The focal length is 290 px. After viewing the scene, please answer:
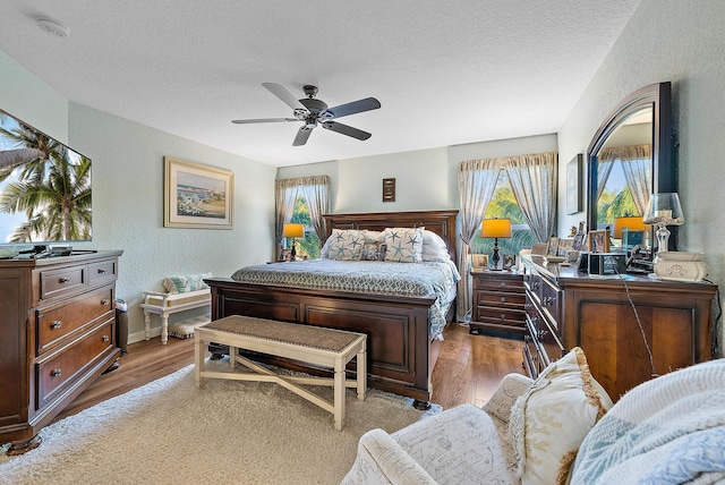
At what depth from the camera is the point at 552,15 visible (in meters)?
1.77

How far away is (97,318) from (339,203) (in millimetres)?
3499

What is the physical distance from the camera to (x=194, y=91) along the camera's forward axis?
2668mm

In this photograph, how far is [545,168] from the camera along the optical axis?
12.2 feet

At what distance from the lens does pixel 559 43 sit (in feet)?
6.63

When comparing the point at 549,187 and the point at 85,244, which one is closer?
the point at 85,244

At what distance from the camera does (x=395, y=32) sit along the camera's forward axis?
1.90 m

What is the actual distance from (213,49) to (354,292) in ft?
6.62

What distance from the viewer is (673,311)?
126cm

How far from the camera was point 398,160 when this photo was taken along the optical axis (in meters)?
4.66

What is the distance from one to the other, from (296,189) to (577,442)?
5179 millimetres

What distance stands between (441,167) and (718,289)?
3436 millimetres

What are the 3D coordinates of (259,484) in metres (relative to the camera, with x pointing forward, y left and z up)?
(1.43, 0.50, -1.18)

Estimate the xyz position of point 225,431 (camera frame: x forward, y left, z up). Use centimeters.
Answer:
(182, 85, -117)

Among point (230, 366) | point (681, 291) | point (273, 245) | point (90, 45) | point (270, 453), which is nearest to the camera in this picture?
point (681, 291)

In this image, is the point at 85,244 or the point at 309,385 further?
the point at 85,244

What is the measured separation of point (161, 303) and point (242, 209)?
1989 mm

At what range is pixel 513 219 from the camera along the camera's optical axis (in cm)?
406

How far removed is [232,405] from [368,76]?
2.72 meters

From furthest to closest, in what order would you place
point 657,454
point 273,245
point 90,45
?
point 273,245 → point 90,45 → point 657,454

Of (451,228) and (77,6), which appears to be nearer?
(77,6)

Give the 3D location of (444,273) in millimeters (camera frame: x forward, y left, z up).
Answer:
(3057, -854, -324)

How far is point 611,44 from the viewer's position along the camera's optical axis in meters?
2.03
